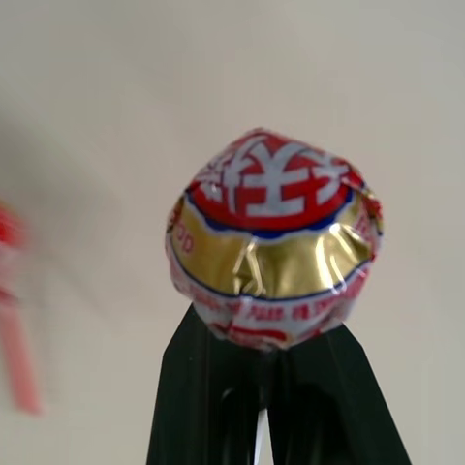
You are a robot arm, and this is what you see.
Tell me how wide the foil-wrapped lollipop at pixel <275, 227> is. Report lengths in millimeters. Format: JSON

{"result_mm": 33}

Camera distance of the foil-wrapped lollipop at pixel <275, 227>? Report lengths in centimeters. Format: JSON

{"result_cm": 5.7}

